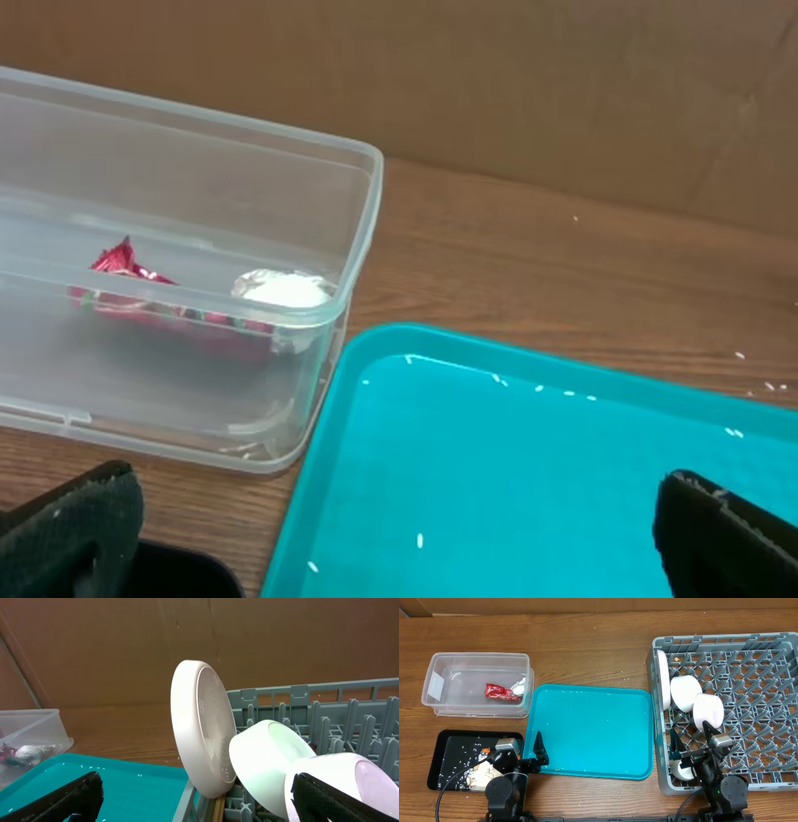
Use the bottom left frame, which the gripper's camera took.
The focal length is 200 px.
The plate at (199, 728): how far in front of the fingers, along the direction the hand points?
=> about 9.9 cm
